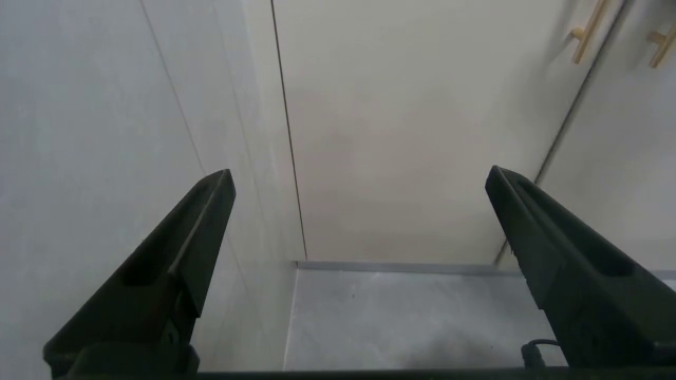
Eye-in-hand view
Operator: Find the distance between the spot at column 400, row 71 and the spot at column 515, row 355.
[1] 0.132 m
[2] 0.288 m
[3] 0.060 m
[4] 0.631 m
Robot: 4
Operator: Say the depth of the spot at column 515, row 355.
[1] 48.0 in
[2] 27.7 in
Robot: 2
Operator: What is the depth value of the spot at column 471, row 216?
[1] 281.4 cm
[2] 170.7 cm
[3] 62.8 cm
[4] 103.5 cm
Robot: 3
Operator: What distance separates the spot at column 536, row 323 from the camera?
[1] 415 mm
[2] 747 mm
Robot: 2
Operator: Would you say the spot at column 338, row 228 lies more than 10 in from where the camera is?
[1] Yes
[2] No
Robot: 1
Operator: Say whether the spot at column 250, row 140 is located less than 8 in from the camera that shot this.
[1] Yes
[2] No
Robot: 2
